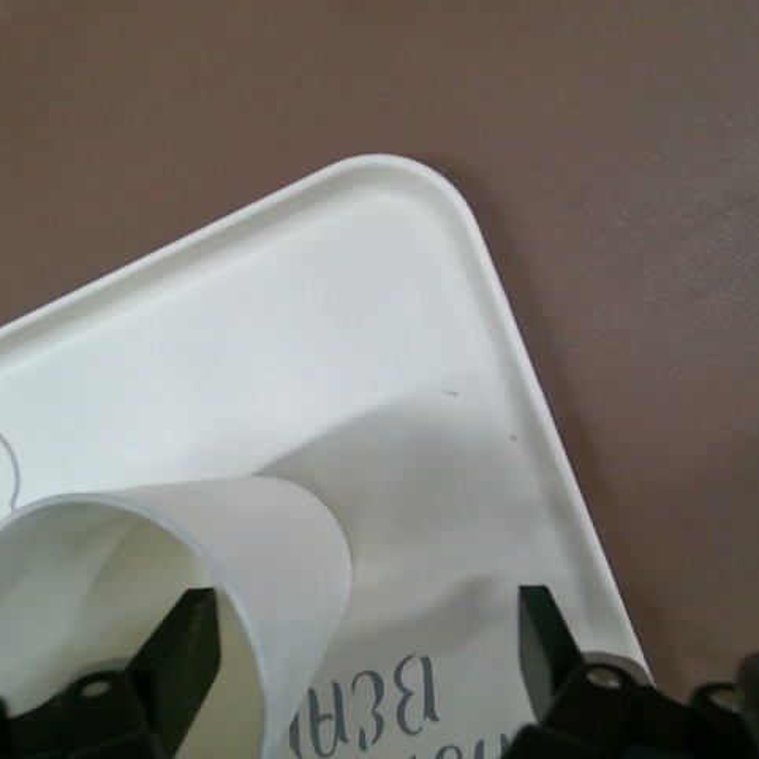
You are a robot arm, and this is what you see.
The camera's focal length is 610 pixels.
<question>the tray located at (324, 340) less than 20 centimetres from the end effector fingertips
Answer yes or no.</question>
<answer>Yes</answer>
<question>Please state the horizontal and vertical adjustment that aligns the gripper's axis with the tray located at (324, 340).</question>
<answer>Left: 1.5 centimetres / up: 6.9 centimetres</answer>
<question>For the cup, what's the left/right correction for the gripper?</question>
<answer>Left: 7.9 centimetres</answer>
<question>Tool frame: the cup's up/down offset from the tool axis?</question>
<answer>Up: 0.6 centimetres</answer>
